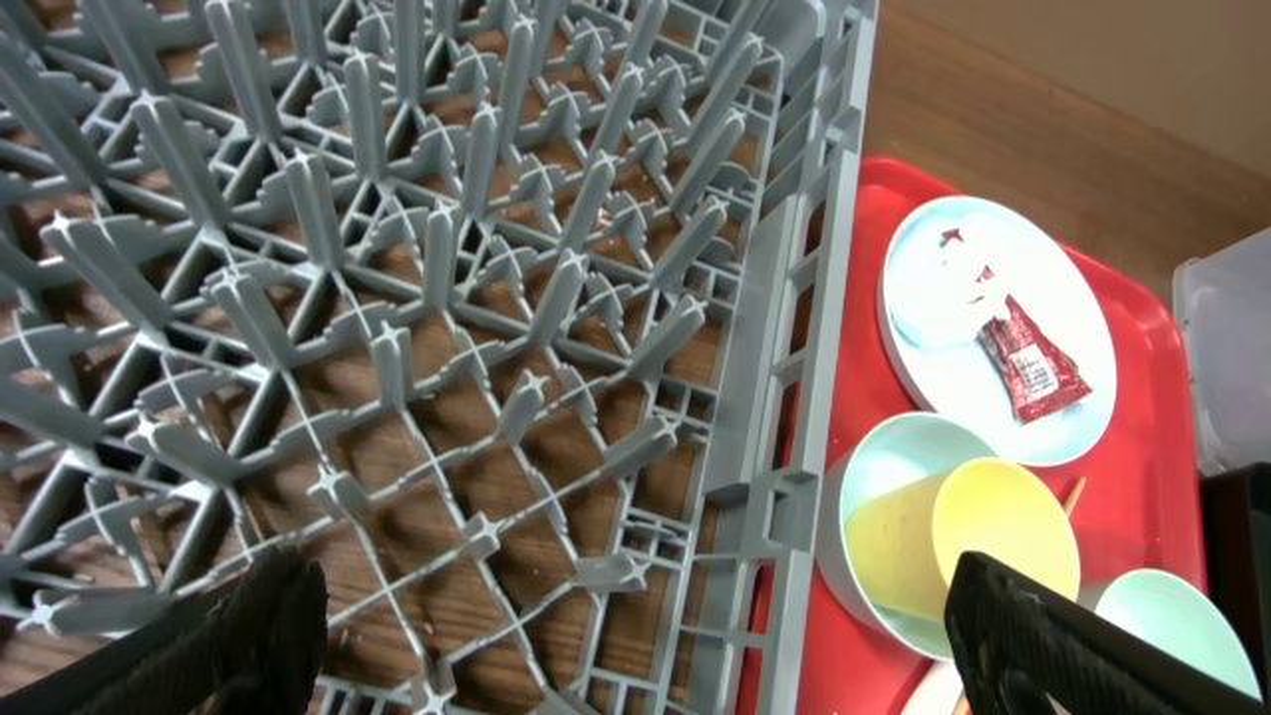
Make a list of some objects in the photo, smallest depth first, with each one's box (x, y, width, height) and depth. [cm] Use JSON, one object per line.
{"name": "yellow cup", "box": [844, 457, 236, 163], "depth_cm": 27.7}
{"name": "gray plastic dish rack", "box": [0, 0, 876, 713], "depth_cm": 33.2}
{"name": "light green bowl", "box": [816, 413, 181, 248], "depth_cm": 35.5}
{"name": "light green cup", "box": [1078, 568, 183, 133], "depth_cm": 36.6}
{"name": "white oval plate", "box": [878, 197, 238, 270], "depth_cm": 40.4}
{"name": "red snack packet", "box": [977, 296, 115, 127], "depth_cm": 40.9}
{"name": "red tray", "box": [739, 157, 466, 558], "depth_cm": 42.2}
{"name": "clear plastic container", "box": [1174, 228, 97, 249], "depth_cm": 47.9}

